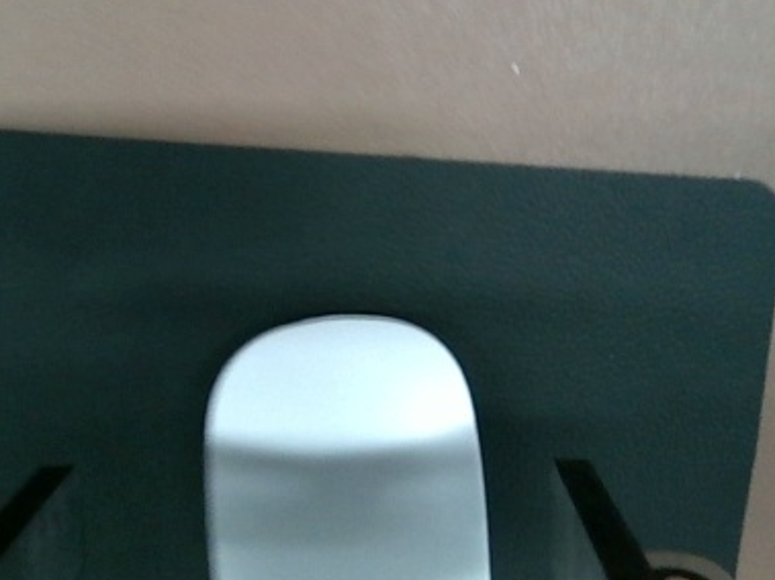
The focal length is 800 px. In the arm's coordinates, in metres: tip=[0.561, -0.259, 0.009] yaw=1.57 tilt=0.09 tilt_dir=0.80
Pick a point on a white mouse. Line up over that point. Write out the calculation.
White mouse: at (348, 499)
Spot straight below the gripper: (320, 466)
Error right in the image ≈ 0.006 m
Error up in the image ≈ -0.007 m
Image right, in the arm's axes = (cos(yaw), sin(yaw)) = (cos(1.57), sin(1.57)) = (0.001, 1.000)
Image up, in the arm's axes = (-sin(yaw), cos(yaw)) = (-1.000, 0.001)
Move = error right × image right + error up × image up = 0.006 × (0.001, 1.000) + (-0.007) × (-1.000, 0.001) = (0.007, 0.006) m
Target = tip + move = (0.561, -0.259) + (0.007, 0.006) = (0.568, -0.253) m
Length of the move = √(0.007² + 0.006²) = 0.009 m
Lined up before moving (within 0.02 m)? 0.009 < 0.02, so yes
